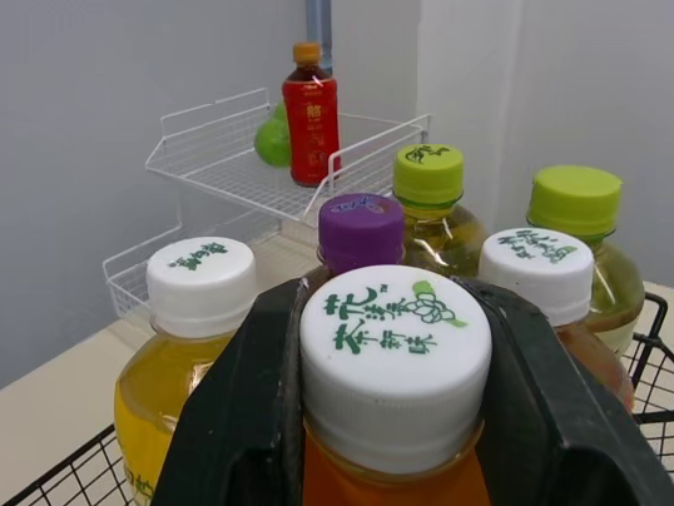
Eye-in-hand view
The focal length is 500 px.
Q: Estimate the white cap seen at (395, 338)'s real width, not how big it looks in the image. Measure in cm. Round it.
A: 3 centimeters
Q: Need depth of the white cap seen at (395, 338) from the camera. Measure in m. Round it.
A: 0.07 meters
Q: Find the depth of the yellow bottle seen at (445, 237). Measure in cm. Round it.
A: 21 centimeters
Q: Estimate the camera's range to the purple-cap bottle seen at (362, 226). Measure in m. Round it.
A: 0.15 meters
